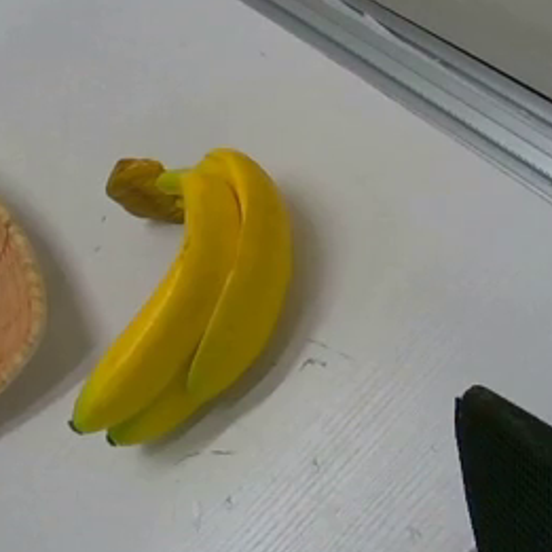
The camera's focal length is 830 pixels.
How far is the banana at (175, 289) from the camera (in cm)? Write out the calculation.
Real size: about 13.9 cm
Endpoints: (114, 423), (226, 181)
Size in pixels = sqrt((226 - 114)^2 + (423 - 181)^2) = 267 px
Depth = focal length * real size / size in pixels = 830 * 13.9 / 267 = 43.2 cm
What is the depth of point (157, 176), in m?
0.485
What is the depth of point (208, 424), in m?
0.458
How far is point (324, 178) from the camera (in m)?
0.487
